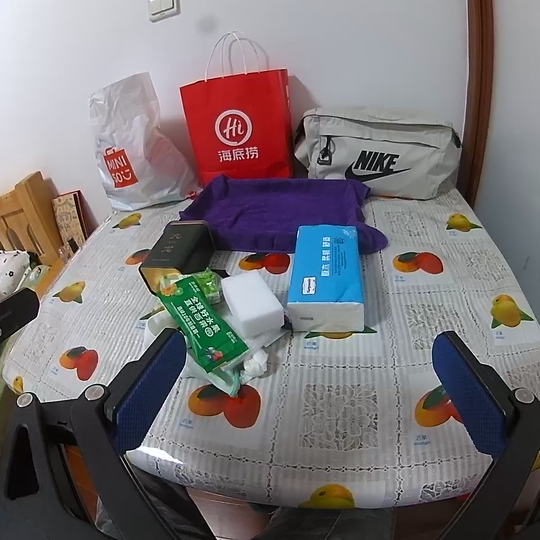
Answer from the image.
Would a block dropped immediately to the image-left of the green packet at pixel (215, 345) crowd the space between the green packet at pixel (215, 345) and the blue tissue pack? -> No.
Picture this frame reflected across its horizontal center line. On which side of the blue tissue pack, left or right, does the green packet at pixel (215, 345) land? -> Left.
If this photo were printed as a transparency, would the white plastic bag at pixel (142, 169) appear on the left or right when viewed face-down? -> Right.
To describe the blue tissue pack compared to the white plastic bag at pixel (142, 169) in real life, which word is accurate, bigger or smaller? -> Smaller.
